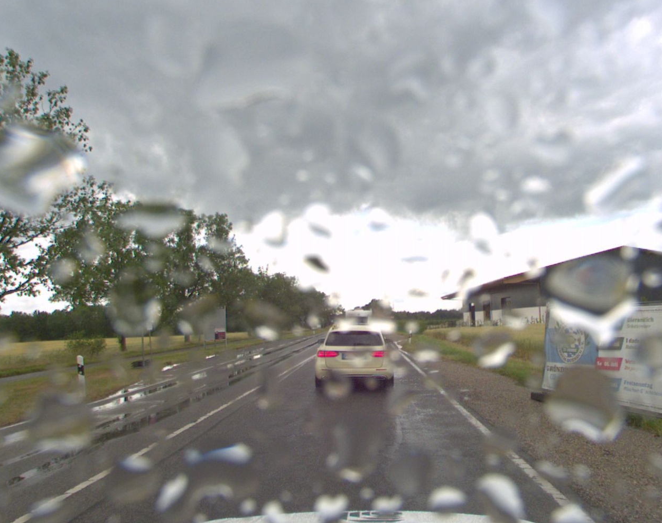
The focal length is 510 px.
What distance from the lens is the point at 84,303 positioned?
33439mm

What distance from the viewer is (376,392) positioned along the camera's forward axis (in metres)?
10.7

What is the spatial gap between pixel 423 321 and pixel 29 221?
51270 millimetres

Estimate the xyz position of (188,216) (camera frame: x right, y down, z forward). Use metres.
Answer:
(-13.21, -4.00, 49.80)

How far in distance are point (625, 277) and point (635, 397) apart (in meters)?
68.8

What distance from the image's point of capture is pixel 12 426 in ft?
29.1

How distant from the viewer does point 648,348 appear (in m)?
7.86

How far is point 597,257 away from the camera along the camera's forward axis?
67.9 metres

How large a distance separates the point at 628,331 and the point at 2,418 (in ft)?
37.1

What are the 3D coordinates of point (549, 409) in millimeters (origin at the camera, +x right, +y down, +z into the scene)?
(4100, 2742, 9151)

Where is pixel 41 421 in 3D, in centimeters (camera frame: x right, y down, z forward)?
(-514, 284, 914)

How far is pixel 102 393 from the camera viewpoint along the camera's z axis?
1270 cm

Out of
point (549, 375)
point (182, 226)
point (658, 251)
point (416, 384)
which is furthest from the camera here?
point (658, 251)

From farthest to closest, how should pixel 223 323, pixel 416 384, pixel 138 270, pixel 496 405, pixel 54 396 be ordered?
pixel 223 323
pixel 138 270
pixel 54 396
pixel 416 384
pixel 496 405

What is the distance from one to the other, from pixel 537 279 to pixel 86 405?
222ft

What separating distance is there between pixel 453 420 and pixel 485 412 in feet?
4.03

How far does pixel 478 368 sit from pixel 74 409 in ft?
39.0

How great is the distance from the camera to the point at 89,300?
3424 cm

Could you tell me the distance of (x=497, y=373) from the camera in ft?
49.9

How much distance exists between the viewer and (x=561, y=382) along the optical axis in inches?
384

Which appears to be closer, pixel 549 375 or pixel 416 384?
pixel 549 375

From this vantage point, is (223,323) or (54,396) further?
(223,323)

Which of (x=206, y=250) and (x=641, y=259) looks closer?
(x=206, y=250)
